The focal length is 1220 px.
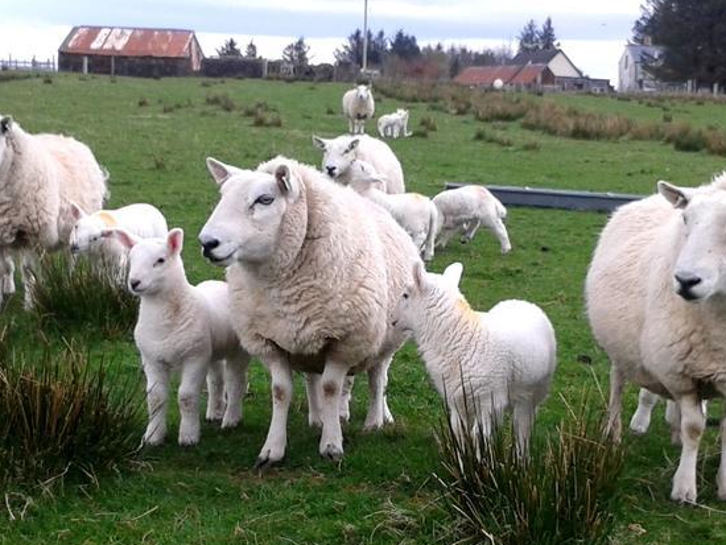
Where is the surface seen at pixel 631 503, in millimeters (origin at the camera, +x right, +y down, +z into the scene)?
(1299, 1116, 5782)

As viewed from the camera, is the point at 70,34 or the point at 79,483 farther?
the point at 70,34

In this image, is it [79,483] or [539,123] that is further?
[539,123]

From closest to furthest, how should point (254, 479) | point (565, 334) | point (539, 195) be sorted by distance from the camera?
point (254, 479) < point (565, 334) < point (539, 195)

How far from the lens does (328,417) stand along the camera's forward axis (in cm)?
632

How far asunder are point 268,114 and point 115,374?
20972 millimetres

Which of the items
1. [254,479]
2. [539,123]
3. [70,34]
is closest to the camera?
[254,479]

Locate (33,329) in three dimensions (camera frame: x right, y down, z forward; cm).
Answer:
(-221, 39, 826)

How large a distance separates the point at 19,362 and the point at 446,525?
2355mm

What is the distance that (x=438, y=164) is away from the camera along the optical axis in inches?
812

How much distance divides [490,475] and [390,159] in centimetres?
925

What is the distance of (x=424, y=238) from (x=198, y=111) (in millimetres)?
18779

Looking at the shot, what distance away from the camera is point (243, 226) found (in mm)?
6077

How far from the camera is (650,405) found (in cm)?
724

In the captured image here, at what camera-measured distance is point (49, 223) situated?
9982 mm

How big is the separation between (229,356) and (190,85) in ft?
125

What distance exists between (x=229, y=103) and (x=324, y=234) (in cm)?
2579

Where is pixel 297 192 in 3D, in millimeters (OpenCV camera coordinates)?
(-338, -415, 6398)

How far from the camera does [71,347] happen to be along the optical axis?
6036 mm

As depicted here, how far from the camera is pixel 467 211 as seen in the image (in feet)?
43.2

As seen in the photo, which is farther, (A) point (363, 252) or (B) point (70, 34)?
(B) point (70, 34)

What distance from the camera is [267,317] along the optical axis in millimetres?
6305

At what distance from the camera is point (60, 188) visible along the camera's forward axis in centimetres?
1047
